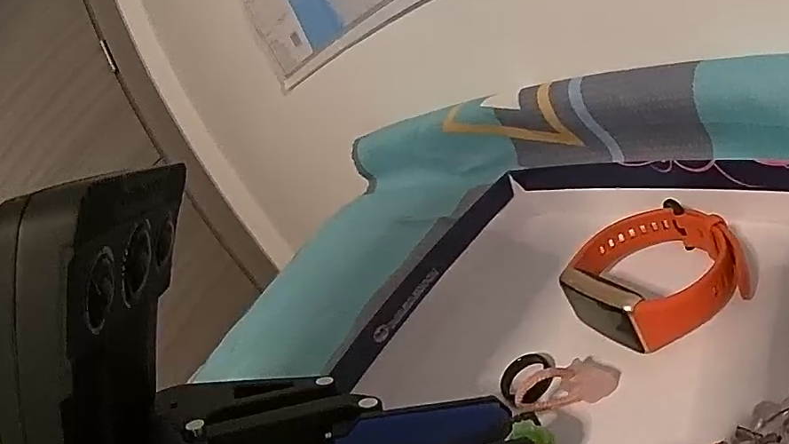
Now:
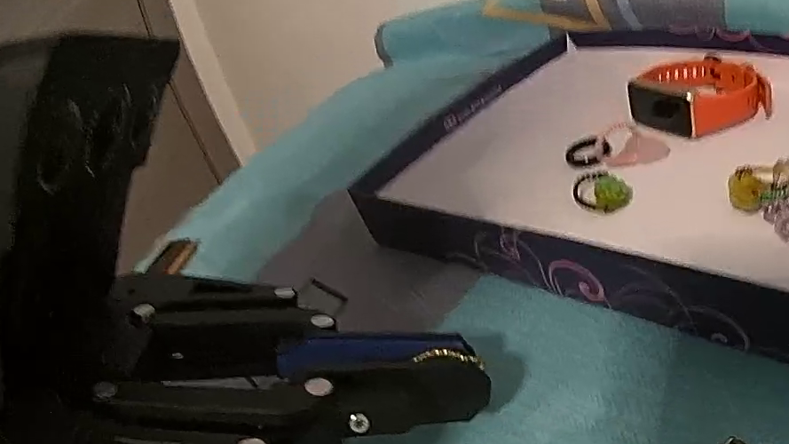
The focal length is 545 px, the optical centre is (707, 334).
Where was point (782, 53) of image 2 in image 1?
[763, 188]
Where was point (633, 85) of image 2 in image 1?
[566, 284]
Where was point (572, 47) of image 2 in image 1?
[520, 191]
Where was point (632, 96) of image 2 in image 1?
[569, 297]
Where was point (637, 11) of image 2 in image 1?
[598, 117]
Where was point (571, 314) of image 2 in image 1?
out of view
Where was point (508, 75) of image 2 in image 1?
[443, 249]
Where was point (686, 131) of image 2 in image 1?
[637, 347]
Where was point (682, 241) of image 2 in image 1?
out of view
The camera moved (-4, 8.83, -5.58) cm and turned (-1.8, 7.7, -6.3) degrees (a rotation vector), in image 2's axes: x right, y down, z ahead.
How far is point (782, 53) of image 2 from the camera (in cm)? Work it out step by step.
In image 1: (763, 188)
Lens distortion: too large to triangulate
Estimated depth ≈ 26.6 cm
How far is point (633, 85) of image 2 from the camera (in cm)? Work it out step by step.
In image 1: (566, 284)
Lens distortion: too large to triangulate
Estimated depth ≈ 24.4 cm
